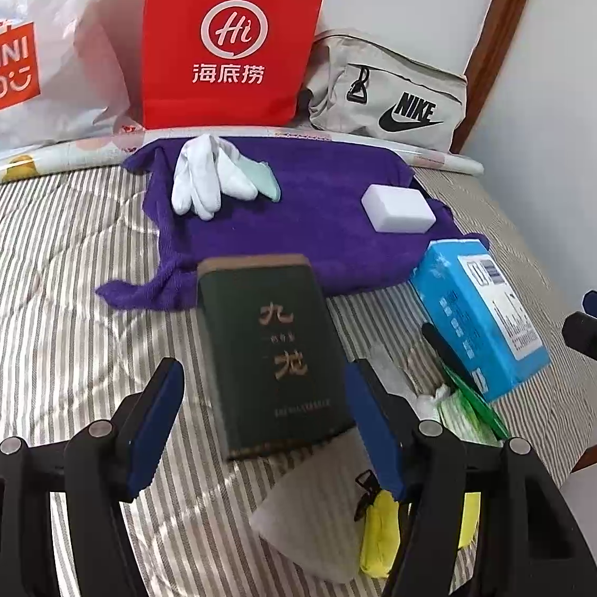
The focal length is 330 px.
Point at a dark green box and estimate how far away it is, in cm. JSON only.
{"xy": [275, 353], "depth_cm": 17.5}
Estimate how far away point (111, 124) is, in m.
0.341
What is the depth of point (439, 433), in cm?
7.0
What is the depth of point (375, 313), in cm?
28.9
